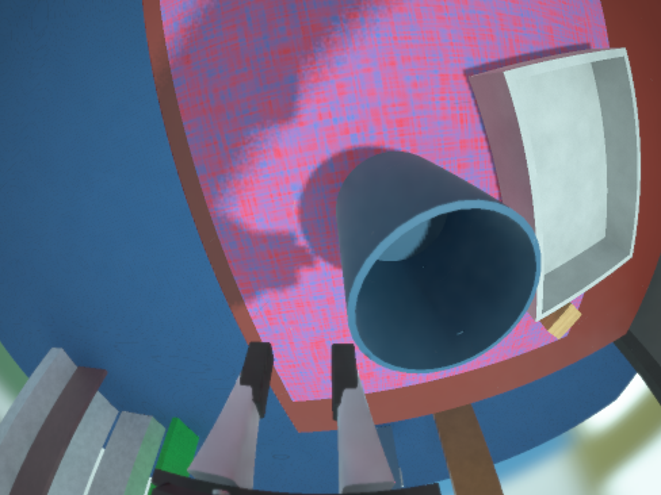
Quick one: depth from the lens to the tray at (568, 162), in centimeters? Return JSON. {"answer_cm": 17.8}
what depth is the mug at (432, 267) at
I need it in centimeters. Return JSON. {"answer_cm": 19.2}
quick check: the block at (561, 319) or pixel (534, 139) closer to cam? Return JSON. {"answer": "pixel (534, 139)"}
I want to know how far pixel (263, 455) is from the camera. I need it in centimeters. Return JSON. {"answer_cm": 212.2}
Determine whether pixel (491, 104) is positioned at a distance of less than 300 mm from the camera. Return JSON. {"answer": true}
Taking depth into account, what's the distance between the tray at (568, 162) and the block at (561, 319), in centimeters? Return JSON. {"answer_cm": 15.5}
